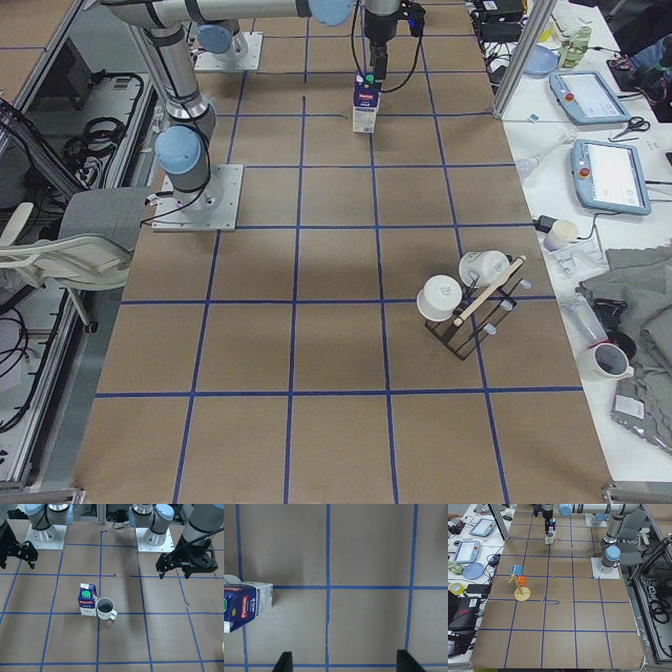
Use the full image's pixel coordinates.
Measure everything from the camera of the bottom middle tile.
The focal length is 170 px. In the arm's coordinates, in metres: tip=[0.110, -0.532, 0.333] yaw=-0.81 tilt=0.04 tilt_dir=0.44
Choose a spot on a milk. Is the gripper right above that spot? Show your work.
Milk: at (239, 609)
Spot straight below the gripper: (334, 604)
Error right in the picture ≈ -0.181 m
Error up in the picture ≈ 0.017 m (as if seen from straight overhead; perspective puts the point's pixel below the landing spot)
Picture right, in the arm's axes = (cos(yaw), sin(yaw)) = (cos(-0.81), sin(-0.81)) = (0.689, -0.724)
Picture up, in the arm's axes = (-sin(yaw), cos(yaw)) = (0.724, 0.689)
Move = error right · picture right + error up · picture up = -0.181 · (0.689, -0.724) + 0.017 · (0.724, 0.689) = (-0.112, 0.143) m
Target = tip + move = (0.110, -0.532) + (-0.112, 0.143) = (-0.002, -0.389) m
Distance to move = √((-0.112)² + 0.143²) = 0.182 m
Lined up (within 0.02 m)? 0.182 ≥ 0.02, so no
